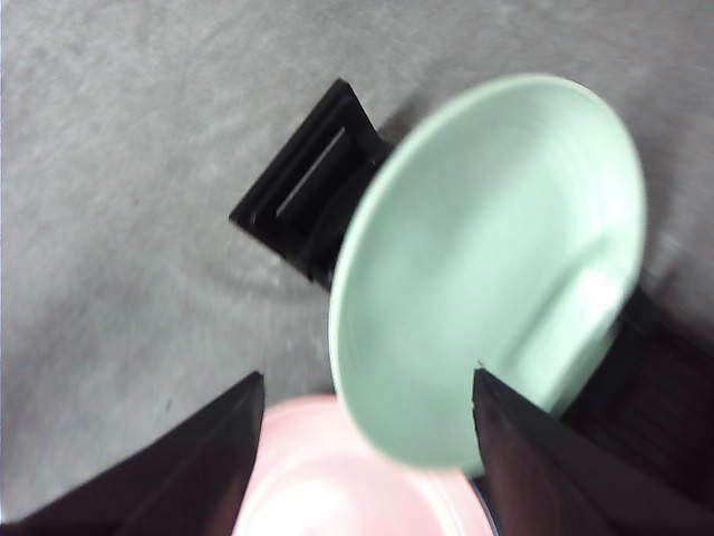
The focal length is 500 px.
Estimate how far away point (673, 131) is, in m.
0.34
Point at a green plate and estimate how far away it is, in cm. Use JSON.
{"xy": [492, 251], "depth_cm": 27.2}
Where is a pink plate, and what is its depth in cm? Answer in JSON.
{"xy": [320, 480], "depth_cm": 33.2}
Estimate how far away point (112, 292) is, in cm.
42.8
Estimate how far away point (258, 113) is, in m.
0.44
